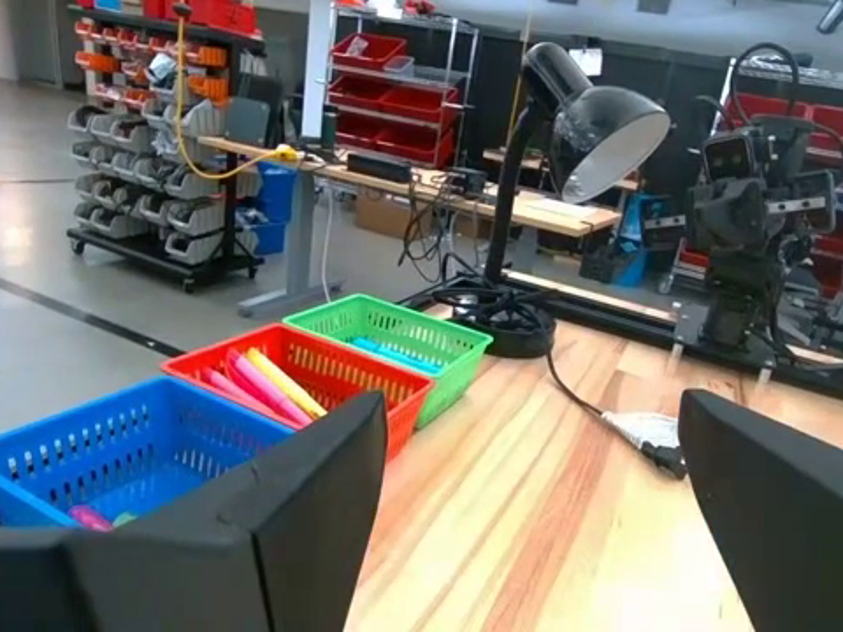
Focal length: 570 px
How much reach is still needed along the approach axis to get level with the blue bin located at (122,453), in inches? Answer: 7.4 inches
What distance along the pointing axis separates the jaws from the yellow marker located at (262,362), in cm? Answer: 28.5 centimetres
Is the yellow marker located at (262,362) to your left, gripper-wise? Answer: Yep
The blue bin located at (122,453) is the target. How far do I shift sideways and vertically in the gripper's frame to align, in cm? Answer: Left by 22.7 centimetres, down by 13.2 centimetres
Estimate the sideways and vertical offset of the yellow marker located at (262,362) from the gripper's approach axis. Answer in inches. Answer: Left by 7.0 inches, down by 4.5 inches
